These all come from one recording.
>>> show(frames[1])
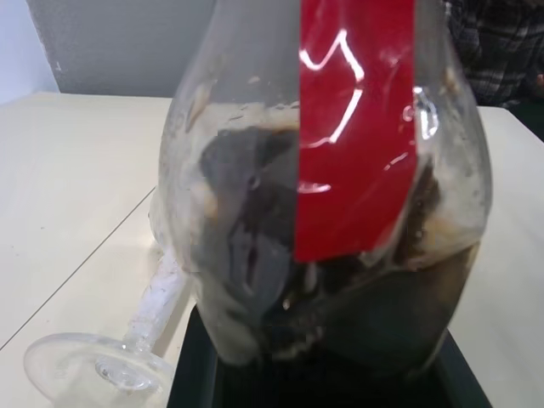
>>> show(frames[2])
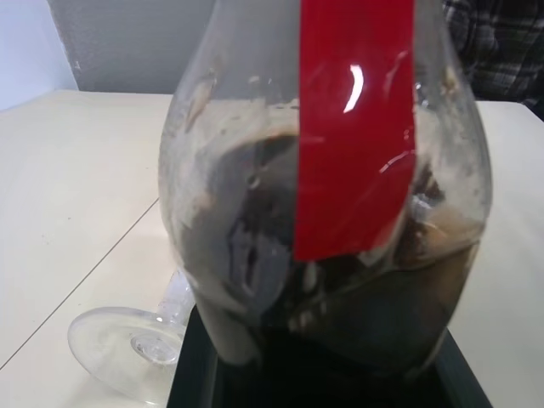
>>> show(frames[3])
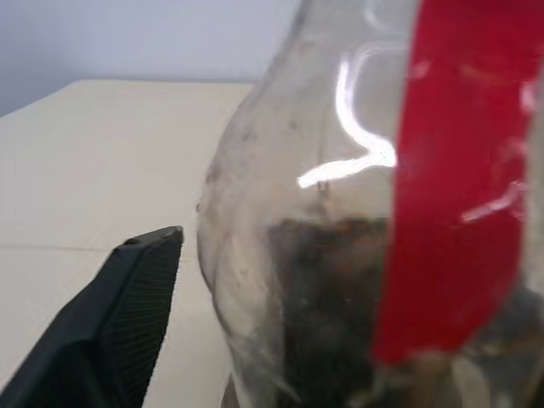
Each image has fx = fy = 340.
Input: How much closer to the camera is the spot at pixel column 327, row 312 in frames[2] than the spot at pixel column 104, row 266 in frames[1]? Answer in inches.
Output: 7.3 inches
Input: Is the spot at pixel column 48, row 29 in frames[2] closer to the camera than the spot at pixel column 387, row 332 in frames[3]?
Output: no
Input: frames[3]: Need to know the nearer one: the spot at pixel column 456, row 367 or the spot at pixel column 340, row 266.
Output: the spot at pixel column 456, row 367
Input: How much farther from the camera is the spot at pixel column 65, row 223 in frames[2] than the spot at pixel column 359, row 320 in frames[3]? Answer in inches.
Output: 8.8 inches
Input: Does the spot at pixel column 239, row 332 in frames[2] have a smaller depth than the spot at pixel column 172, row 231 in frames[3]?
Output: yes
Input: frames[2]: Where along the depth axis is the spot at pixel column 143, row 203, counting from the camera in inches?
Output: roughly 12.5 inches
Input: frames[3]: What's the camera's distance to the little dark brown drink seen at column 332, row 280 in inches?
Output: roughly 3.5 inches
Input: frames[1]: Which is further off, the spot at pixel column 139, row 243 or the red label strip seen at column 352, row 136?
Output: the spot at pixel column 139, row 243
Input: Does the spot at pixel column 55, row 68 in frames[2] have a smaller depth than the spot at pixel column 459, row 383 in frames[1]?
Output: no
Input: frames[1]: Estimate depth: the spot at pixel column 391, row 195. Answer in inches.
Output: roughly 2.7 inches
